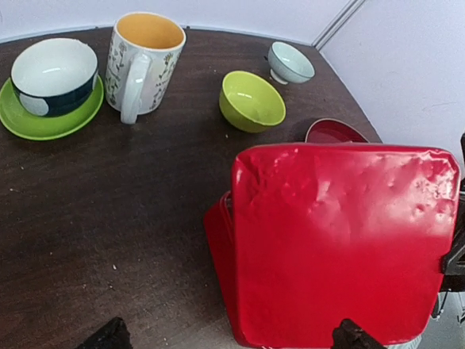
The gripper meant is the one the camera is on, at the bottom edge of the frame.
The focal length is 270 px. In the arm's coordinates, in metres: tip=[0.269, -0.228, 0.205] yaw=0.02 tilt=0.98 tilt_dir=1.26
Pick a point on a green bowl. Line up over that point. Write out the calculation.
Green bowl: pixel (251, 105)
Going straight down, the gripper lands at: (150, 327)
Offset right in the image ≈ 0.121 m
Offset up in the image ≈ 0.353 m
Image right, in the arm's axes = (cos(yaw), sin(yaw)) = (cos(0.02), sin(0.02)) = (1.000, 0.020)
Image up, in the arm's axes = (-sin(yaw), cos(yaw)) = (-0.020, 1.000)
Move = offset right × image right + offset up × image up = 0.121 × (1.000, 0.020) + 0.353 × (-0.020, 1.000) = (0.114, 0.355) m
Goal = tip + move = (0.269, -0.228) + (0.114, 0.355) = (0.383, 0.127) m
Distance to move = √(0.114² + 0.355²) = 0.373 m
Lined up already (within 0.02 m)? 0.373 ≥ 0.02, so no
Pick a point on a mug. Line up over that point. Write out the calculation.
Mug: pixel (151, 40)
Going straight down, the gripper lands at: (150, 327)
Offset right in the image ≈ -0.069 m
Offset up in the image ≈ 0.326 m
Image right, in the arm's axes = (cos(yaw), sin(yaw)) = (cos(0.02), sin(0.02)) = (1.000, 0.020)
Image up, in the arm's axes = (-sin(yaw), cos(yaw)) = (-0.020, 1.000)
Move = offset right × image right + offset up × image up = -0.069 × (1.000, 0.020) + 0.326 × (-0.020, 1.000) = (-0.076, 0.325) m
Goal = tip + move = (0.269, -0.228) + (-0.076, 0.325) = (0.193, 0.097) m
Distance to move = √((-0.076)² + 0.325²) = 0.334 m
Lined up already (within 0.02 m)? 0.334 ≥ 0.02, so no
